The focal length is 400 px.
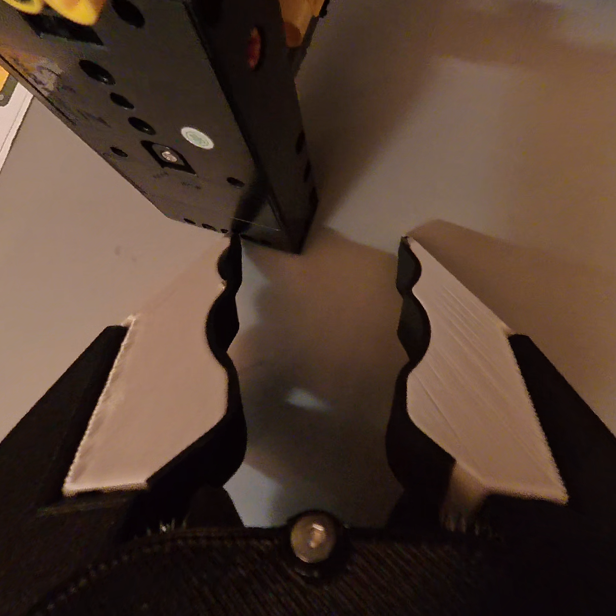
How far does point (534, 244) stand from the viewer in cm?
14.8

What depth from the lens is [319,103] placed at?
16.5 cm

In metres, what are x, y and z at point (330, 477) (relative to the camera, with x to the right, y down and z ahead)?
(0.008, 0.057, 0.140)

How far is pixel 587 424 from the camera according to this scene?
0.234 feet

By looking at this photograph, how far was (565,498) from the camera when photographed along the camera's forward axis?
6.1 cm

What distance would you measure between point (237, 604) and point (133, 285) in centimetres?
13.1

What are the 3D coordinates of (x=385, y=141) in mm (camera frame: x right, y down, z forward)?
(32, -69, 160)

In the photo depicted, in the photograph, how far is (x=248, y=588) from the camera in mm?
50

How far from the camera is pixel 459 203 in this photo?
0.15 m

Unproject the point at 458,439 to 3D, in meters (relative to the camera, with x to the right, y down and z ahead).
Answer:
(0.026, 0.022, 0.070)

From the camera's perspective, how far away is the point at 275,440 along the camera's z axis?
14.3 cm

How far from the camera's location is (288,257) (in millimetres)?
154

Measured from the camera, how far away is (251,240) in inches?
6.02
